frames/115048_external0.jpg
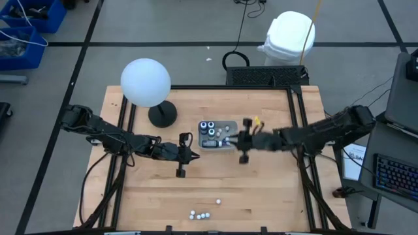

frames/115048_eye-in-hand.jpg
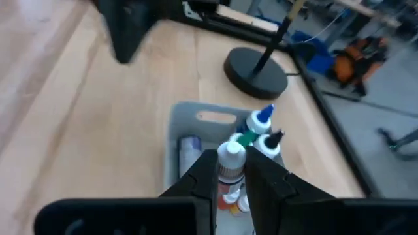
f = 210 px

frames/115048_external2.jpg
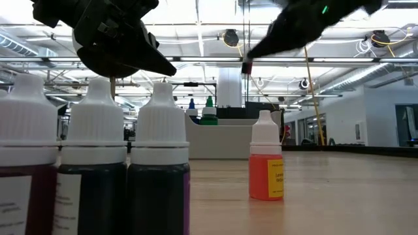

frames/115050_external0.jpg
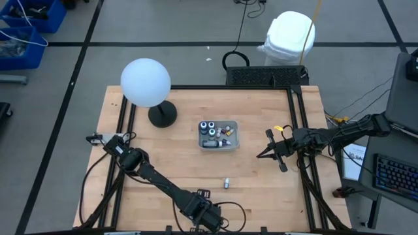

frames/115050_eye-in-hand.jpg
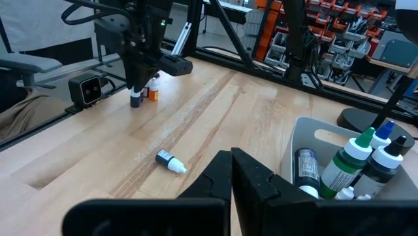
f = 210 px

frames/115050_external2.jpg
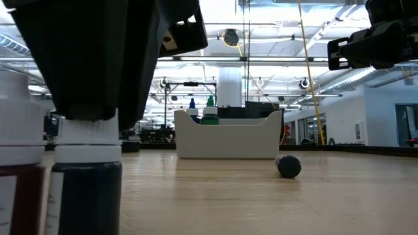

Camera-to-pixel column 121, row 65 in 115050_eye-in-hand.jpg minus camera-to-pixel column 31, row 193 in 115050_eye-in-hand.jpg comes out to two thousand two hundred seventy-three millimetres.
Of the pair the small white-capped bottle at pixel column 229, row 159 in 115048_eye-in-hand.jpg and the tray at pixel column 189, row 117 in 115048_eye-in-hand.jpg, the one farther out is the tray.
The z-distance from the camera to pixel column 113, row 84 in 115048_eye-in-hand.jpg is three hundred forty millimetres.
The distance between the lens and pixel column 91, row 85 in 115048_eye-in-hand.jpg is three hundred twenty-three millimetres.
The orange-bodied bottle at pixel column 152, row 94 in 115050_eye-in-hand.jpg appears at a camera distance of four hundred forty-one millimetres.
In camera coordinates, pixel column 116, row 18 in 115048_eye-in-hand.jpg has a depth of one hundred eighty-five millimetres.
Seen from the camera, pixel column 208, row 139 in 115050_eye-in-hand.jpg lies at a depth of three hundred seventy-four millimetres.
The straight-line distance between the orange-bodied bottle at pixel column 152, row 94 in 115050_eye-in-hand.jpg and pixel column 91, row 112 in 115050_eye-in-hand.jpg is one hundred nineteen millimetres.
